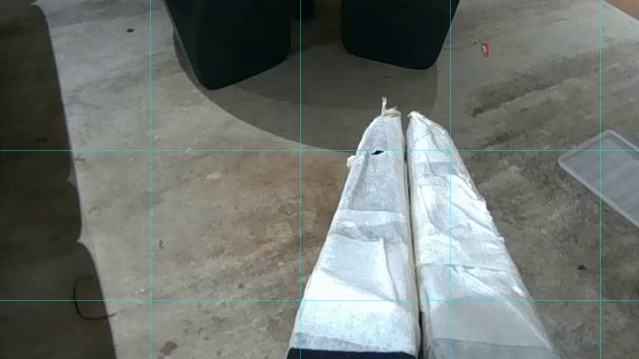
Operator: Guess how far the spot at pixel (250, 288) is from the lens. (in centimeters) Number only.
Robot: 84.6
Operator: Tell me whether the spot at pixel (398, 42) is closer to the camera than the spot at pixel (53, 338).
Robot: No
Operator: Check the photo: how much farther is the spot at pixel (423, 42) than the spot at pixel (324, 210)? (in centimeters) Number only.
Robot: 22.9
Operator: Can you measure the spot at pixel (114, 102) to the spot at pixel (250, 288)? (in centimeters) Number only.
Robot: 58.0
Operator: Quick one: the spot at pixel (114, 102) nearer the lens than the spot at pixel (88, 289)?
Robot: No
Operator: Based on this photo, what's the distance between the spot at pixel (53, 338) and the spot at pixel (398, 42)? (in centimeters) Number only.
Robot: 90.1
